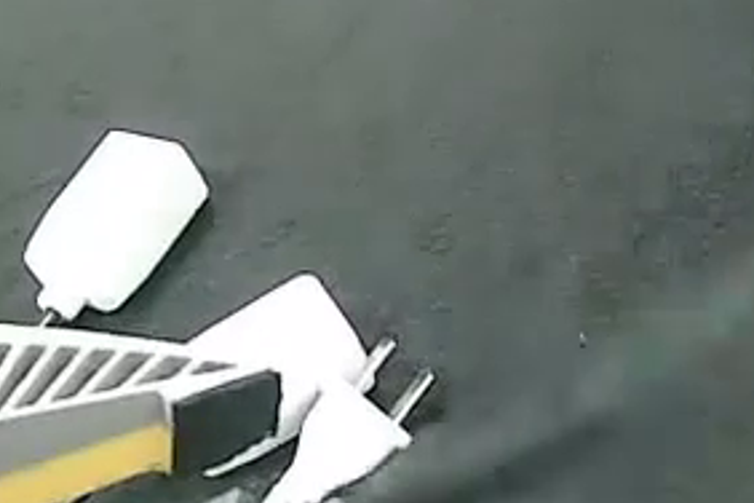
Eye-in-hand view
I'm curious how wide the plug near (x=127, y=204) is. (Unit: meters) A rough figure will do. Best guess: 0.03 meters.
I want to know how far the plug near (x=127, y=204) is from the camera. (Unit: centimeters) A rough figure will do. Close to 33 centimeters.
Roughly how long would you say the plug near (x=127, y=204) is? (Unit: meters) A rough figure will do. Maybe 0.06 meters.
